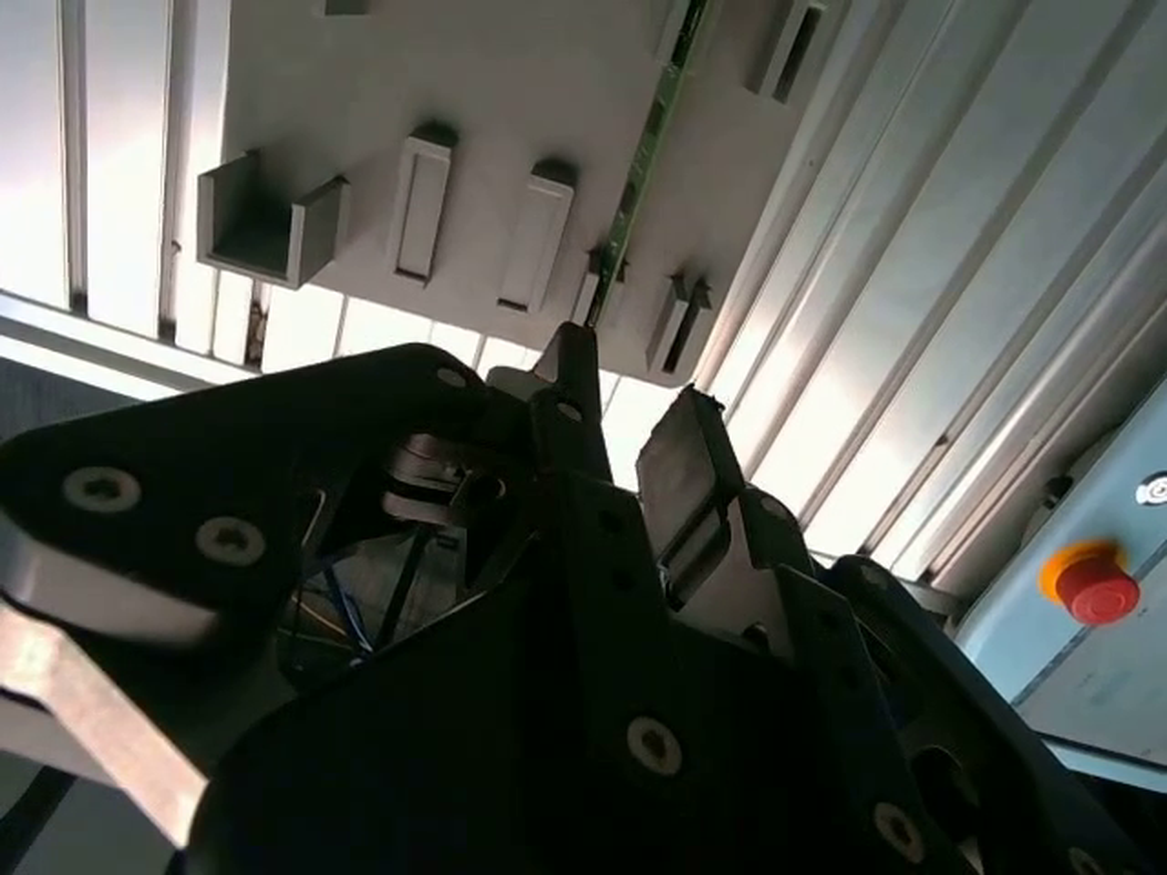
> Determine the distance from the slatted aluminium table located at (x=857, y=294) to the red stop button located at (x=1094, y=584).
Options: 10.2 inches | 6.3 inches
6.3 inches
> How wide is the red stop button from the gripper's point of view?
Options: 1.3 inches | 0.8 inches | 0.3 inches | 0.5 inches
1.3 inches
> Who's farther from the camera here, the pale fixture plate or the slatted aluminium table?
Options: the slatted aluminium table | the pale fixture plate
the slatted aluminium table
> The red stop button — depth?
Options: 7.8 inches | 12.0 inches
12.0 inches
